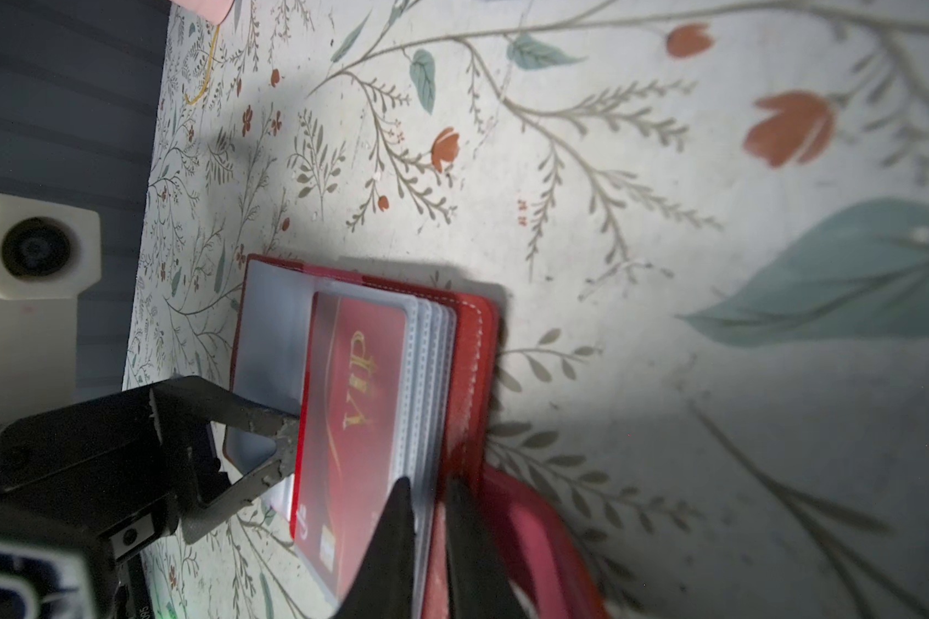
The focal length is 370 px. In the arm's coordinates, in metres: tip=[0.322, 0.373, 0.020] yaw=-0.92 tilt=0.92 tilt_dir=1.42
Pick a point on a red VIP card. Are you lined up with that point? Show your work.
Red VIP card: pixel (371, 335)
Where the gripper would land if it went straight down: (437, 500)
Error right in the image ≈ -0.013 m
Error up in the image ≈ 0.039 m
Image right, in the arm's axes = (cos(yaw), sin(yaw)) = (cos(-0.92), sin(-0.92)) = (0.606, -0.796)
Image up, in the arm's axes = (-sin(yaw), cos(yaw)) = (0.796, 0.606)
Move = error right × image right + error up × image up = -0.013 × (0.606, -0.796) + 0.039 × (0.796, 0.606) = (0.023, 0.034) m
New position = tip + move = (0.322, 0.373) + (0.023, 0.034) = (0.345, 0.407) m
Length of the move = √(0.023² + 0.034²) = 0.041 m
Lined up (within 0.02 m)? 0.041 ≥ 0.02, so no
